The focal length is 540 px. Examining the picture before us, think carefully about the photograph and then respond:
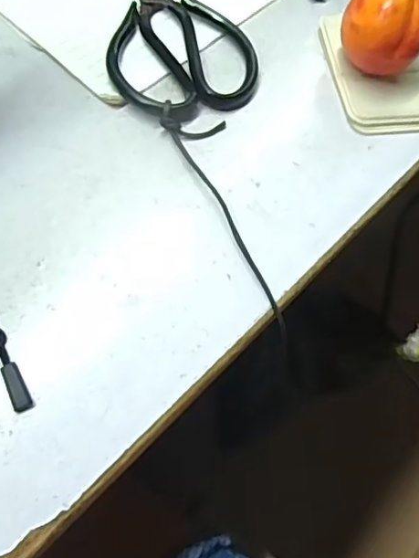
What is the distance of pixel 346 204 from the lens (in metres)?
0.341

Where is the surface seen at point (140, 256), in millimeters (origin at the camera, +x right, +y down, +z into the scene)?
(-40, -13, 312)

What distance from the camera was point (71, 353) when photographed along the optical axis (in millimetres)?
283

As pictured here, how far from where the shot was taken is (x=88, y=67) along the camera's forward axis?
1.164ft

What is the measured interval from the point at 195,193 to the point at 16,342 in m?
0.135

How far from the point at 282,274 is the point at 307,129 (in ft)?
0.373

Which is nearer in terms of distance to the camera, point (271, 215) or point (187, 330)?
point (187, 330)

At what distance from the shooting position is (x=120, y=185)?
329mm

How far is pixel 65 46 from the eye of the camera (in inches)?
14.23

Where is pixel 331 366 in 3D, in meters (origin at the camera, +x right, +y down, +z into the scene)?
(0.130, 0.092, 0.587)

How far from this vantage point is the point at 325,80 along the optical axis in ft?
1.253

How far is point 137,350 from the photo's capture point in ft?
0.947

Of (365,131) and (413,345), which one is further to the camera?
(413,345)

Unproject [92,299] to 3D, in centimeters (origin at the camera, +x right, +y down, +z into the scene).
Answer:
(-6.4, 1.1, 29.8)

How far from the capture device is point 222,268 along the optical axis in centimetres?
31.4

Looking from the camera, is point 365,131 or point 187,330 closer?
point 187,330

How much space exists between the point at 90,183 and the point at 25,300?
8.3 cm

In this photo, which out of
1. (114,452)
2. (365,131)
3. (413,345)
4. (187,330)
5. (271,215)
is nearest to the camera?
(114,452)

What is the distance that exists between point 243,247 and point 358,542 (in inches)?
32.70

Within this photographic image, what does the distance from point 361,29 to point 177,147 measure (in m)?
0.140

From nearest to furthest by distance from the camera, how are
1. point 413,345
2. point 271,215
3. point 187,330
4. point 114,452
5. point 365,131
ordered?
point 114,452 → point 187,330 → point 271,215 → point 365,131 → point 413,345

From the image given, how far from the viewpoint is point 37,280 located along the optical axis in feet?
0.979
